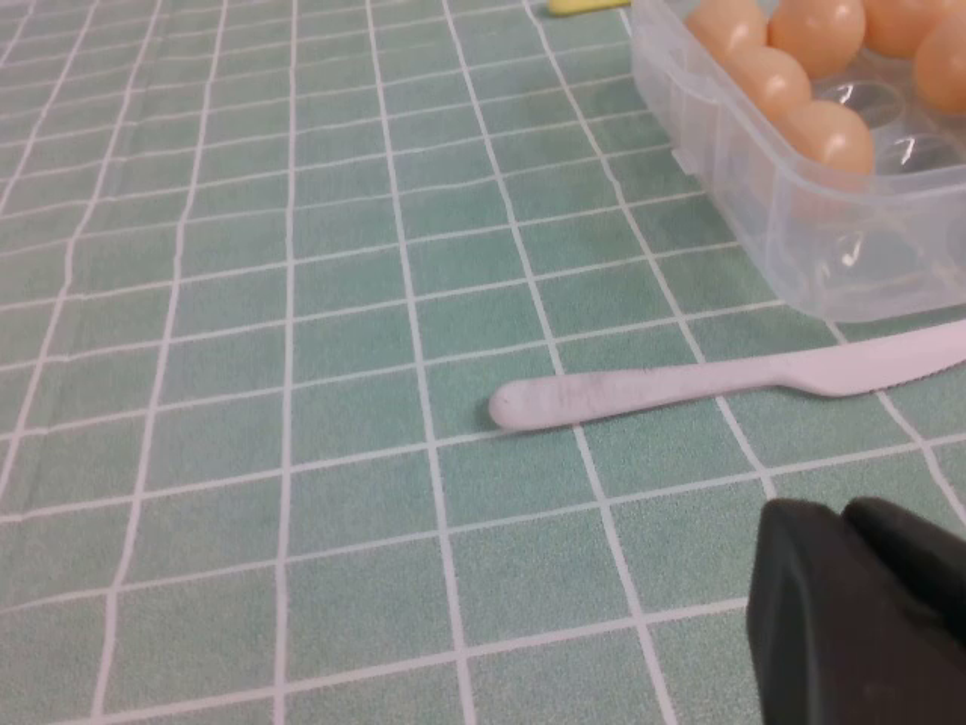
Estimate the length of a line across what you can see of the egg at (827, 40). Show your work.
Actual size ≈ 4.1 cm
Endpoints: (769, 40), (862, 40)
Size in pixels = 862 − 769 = 93 px
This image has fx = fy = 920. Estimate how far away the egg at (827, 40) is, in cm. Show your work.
Distance from the camera = focal length × actual size ÷ size in pixels = 920 × 4.1 ÷ 93 = 40.6 cm
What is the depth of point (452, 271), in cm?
35.9
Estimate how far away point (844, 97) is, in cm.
41.8
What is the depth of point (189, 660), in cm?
24.4
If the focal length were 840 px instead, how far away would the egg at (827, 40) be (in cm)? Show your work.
Distance from the camera = focal length × actual size ÷ size in pixels = 840 × 4.1 ÷ 93 = 37.0 cm
